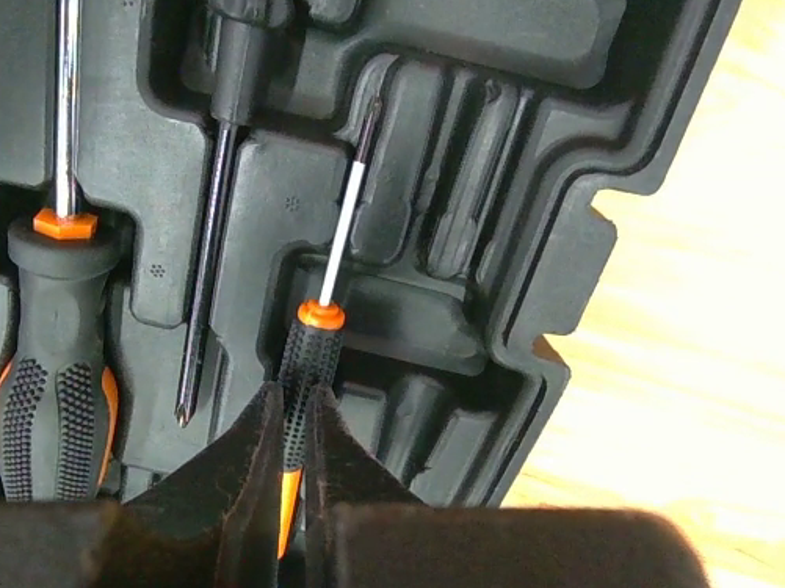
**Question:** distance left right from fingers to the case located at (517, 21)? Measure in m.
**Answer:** Best guess: 0.047 m to the right.

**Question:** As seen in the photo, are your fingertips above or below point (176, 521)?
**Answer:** In the photo, the fingertips are above point (176, 521).

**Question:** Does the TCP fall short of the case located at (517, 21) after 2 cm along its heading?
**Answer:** yes

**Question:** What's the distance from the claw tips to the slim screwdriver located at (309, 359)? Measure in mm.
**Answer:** Approximately 12 mm.

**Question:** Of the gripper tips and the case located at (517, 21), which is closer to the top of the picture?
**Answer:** The case located at (517, 21) is closer to the top edge than the gripper tips.

